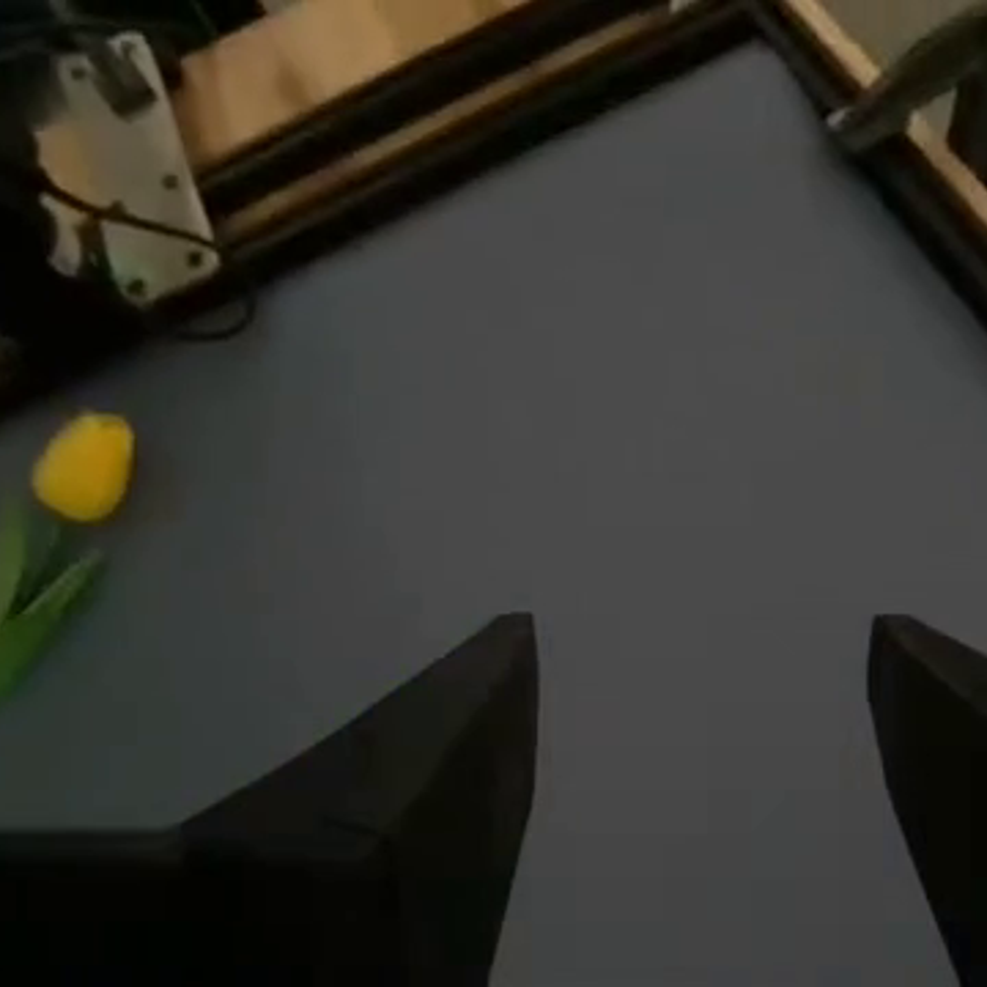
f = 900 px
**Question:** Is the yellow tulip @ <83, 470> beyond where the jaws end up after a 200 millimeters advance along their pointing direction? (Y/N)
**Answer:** Y.

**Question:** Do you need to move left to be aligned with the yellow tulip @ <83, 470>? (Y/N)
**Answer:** Y.

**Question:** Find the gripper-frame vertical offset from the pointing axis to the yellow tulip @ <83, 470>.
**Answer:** Down 64 millimeters.

